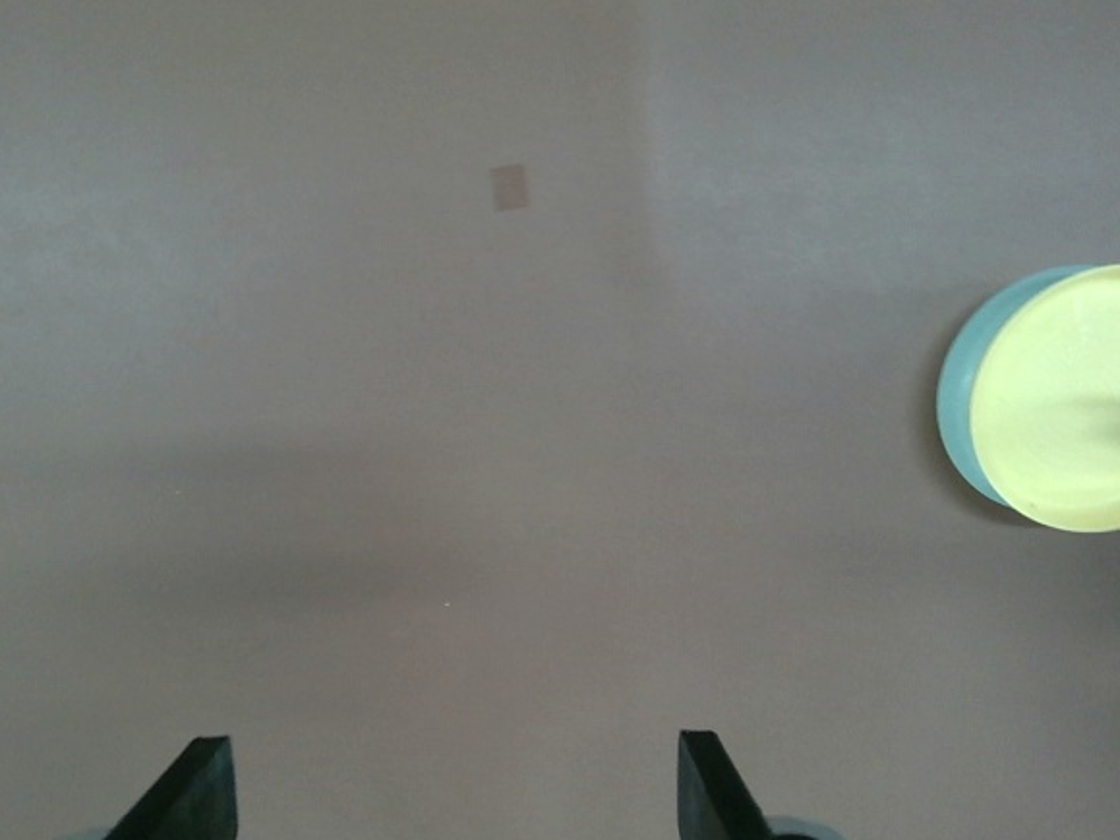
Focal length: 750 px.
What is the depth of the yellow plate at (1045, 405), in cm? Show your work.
True span ~ 16.6 cm
Opposite edges: (1044, 293), (1044, 523)
Apparent span = 523 - 293 = 230 px
Distance = focal length * true span / apparent span = 750 * 16.6 / 230 = 54.1 cm
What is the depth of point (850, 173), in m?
0.52
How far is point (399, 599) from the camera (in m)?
0.60
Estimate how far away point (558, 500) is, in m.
0.57
